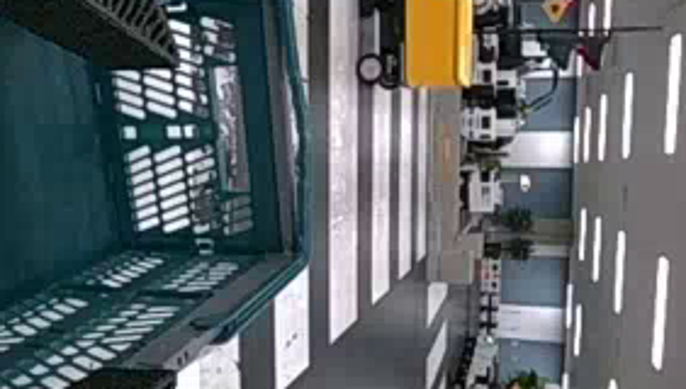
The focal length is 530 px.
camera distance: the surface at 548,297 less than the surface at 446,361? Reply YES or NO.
NO.
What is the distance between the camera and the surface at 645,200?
Roughly 6.46 metres.
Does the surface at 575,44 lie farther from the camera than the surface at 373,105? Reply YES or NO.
YES.
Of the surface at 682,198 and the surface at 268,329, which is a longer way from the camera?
The surface at 682,198 is further.
